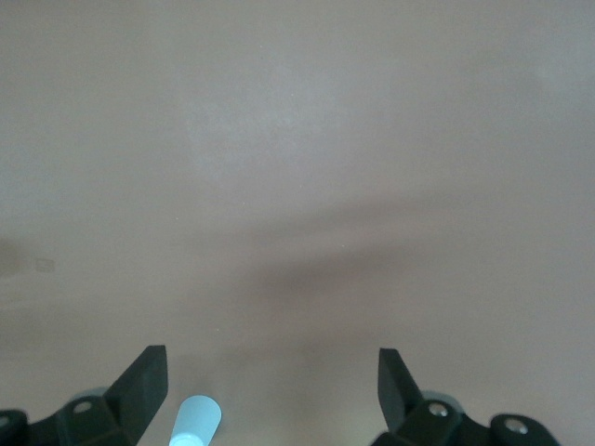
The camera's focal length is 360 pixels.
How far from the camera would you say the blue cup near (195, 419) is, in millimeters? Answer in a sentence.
The blue cup near (195, 419) is at a depth of 578 mm.
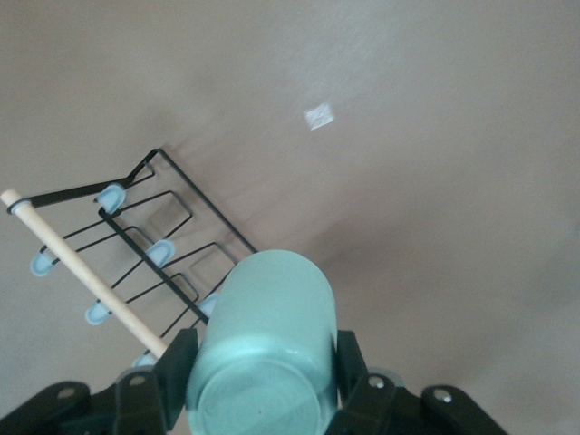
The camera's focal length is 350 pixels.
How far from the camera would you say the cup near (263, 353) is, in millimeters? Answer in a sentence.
The cup near (263, 353) is at a depth of 116 mm.
